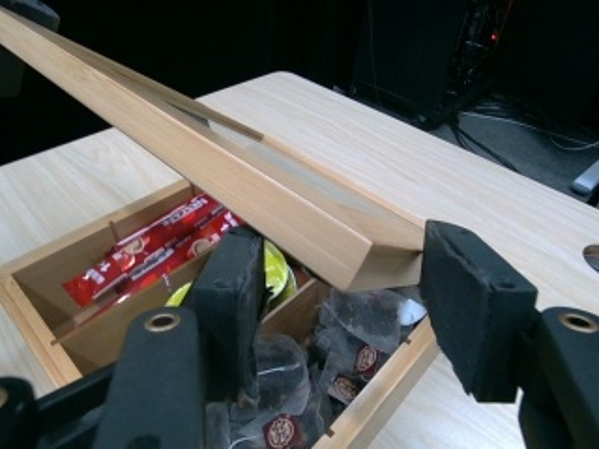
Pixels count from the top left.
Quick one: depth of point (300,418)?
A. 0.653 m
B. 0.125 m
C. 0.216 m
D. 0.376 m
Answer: C.
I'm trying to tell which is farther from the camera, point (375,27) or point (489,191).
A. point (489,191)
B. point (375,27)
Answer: B.
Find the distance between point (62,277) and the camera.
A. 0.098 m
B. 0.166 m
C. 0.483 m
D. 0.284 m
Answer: D.
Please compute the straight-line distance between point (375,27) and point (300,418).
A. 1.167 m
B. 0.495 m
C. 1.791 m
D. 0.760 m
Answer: C.
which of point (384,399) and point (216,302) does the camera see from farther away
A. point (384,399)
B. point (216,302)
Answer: A.
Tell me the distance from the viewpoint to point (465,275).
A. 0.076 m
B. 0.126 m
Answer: A.
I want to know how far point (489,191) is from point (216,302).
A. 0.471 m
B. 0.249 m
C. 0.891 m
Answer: A.
